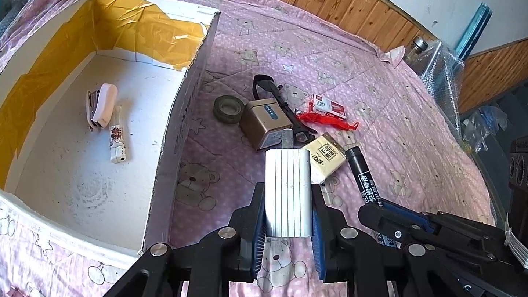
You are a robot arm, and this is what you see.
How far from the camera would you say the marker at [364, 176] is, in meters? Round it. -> 0.17 meters.
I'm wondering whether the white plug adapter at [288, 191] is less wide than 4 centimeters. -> Yes.
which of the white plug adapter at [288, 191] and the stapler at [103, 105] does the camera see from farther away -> The stapler.
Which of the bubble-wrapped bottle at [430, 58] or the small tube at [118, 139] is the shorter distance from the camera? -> The small tube.
